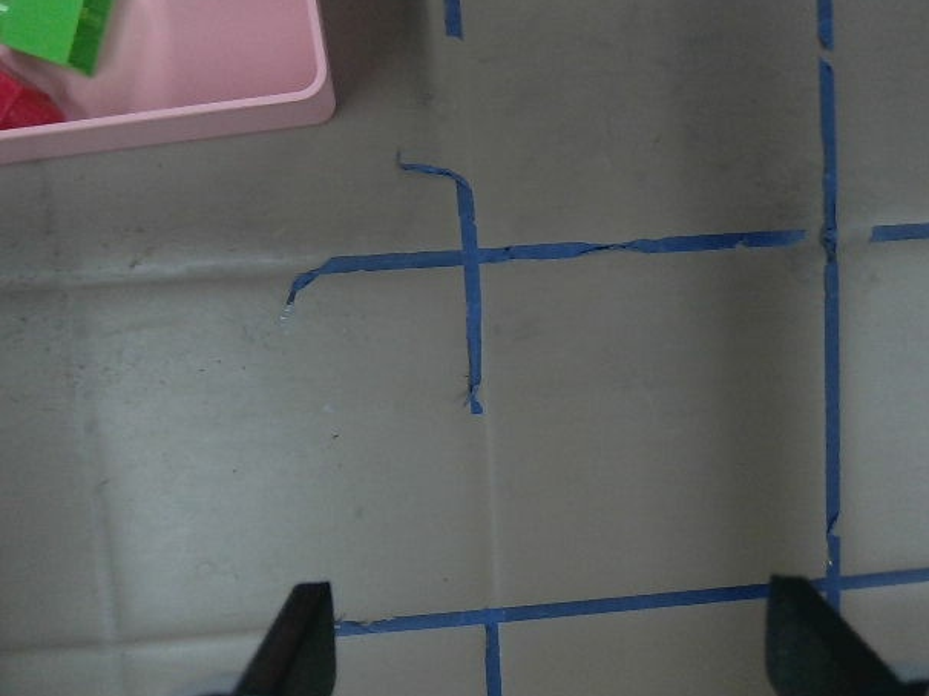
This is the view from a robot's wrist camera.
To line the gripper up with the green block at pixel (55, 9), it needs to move 25 centimeters to the left.
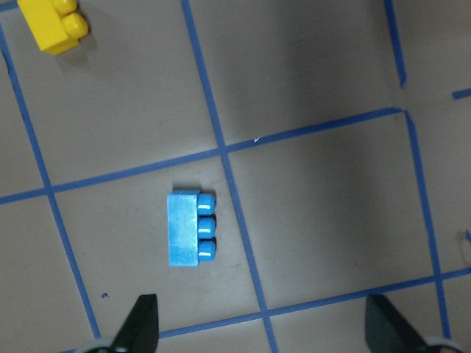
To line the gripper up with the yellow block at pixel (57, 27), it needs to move 23 centimeters to the left.
